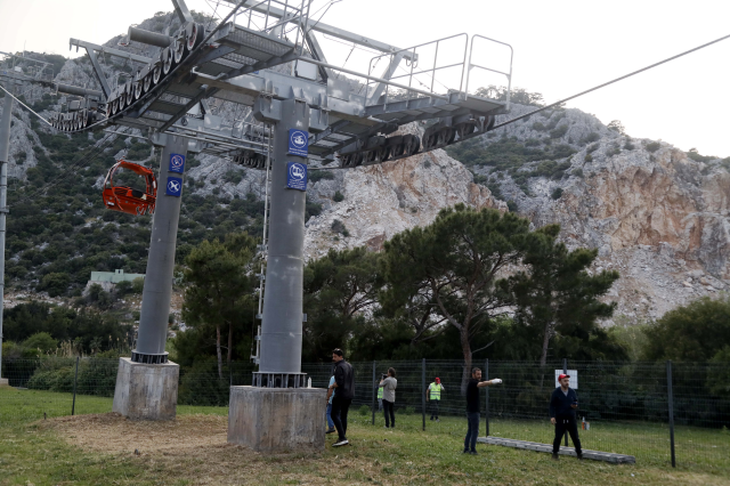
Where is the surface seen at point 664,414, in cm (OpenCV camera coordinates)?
(703, 403, 1464)

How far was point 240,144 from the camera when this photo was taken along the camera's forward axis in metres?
17.4

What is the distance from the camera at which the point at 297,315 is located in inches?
459

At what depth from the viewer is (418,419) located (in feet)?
66.4

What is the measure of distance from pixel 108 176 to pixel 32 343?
27.8 metres

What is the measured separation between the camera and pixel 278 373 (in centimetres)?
1113

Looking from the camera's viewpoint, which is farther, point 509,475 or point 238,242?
point 238,242

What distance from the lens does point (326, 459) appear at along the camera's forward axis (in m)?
9.98

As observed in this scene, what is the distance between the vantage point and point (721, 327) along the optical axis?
26141 millimetres

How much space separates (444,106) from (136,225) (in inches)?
2587

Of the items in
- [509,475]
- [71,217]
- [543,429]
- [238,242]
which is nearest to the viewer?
[509,475]

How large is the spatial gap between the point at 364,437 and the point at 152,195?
351 inches

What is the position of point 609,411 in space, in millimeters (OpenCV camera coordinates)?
(5803, 3990, 14797)

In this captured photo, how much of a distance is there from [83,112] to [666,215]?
68.5 m

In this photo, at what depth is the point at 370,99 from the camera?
14.0 m

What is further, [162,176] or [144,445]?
[162,176]

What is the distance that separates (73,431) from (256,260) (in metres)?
17.4

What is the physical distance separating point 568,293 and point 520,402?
27.2 ft

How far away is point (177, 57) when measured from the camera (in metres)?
11.2

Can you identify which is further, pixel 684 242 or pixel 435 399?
pixel 684 242

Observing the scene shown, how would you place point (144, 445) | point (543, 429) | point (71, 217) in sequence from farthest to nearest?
point (71, 217), point (543, 429), point (144, 445)

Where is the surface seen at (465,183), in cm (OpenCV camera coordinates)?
(1268, -752, 7838)

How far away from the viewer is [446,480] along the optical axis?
851 cm
